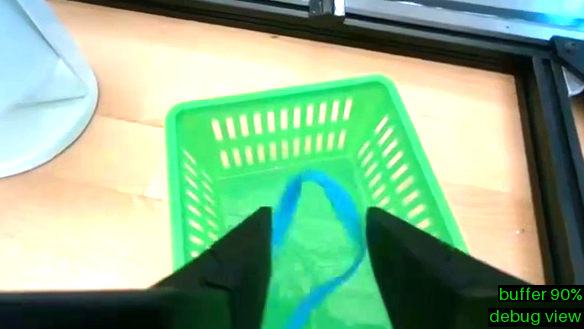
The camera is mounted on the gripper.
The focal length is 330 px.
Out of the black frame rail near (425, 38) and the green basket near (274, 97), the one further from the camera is the black frame rail.
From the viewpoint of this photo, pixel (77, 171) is 19.9 cm away.
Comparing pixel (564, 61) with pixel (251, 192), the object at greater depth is pixel (564, 61).
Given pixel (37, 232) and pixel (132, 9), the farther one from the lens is pixel (132, 9).
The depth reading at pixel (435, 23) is 24.1 cm.
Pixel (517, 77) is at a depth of 24.0 cm.
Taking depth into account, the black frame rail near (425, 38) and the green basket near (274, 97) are 14.3 cm apart.
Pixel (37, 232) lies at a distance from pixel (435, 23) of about 29.3 cm.
